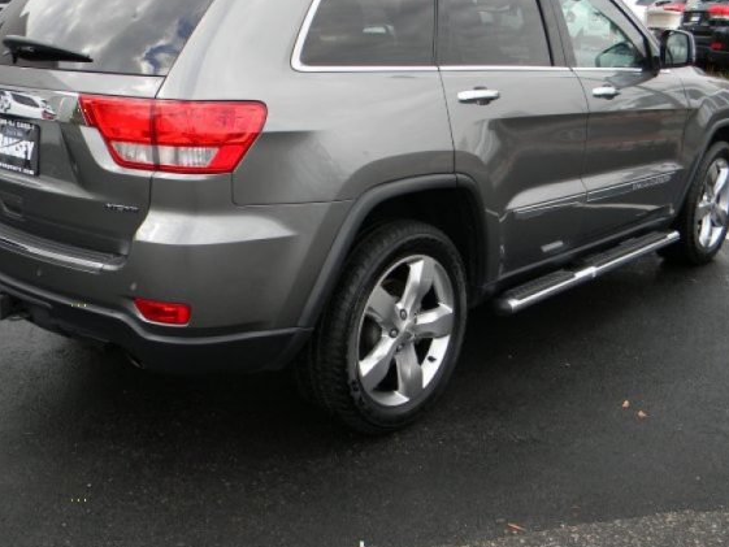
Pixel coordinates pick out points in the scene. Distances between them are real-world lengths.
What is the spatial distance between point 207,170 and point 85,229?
0.51m

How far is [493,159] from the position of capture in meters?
3.21

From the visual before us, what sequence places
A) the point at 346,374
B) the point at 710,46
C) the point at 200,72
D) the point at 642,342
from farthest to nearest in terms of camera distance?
1. the point at 710,46
2. the point at 642,342
3. the point at 346,374
4. the point at 200,72

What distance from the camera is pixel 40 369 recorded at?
360cm

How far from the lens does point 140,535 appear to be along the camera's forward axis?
101 inches

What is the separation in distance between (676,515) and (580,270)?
1.37m

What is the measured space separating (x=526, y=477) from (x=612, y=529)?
0.36 m

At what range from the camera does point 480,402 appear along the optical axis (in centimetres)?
348

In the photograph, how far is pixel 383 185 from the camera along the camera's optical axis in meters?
2.77

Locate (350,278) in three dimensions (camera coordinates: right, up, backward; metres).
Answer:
(-0.05, -0.02, -2.83)

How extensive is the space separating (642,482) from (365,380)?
3.47 ft

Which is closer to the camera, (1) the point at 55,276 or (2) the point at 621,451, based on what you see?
(1) the point at 55,276

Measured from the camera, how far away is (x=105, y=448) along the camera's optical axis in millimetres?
3017

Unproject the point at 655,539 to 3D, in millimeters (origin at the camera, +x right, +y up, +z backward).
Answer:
(938, -858, -2637)

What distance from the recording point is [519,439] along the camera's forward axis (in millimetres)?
3185

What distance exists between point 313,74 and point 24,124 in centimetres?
103

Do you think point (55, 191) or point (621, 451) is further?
point (621, 451)

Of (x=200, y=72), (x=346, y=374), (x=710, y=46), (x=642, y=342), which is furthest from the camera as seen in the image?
(x=710, y=46)

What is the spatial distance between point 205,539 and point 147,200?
1.10 m

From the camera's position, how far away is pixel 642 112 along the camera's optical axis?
13.7 ft

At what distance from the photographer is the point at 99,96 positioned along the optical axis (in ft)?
7.95

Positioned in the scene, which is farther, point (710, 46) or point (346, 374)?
point (710, 46)

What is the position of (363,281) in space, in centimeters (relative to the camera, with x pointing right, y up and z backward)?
(-1, -3, -283)
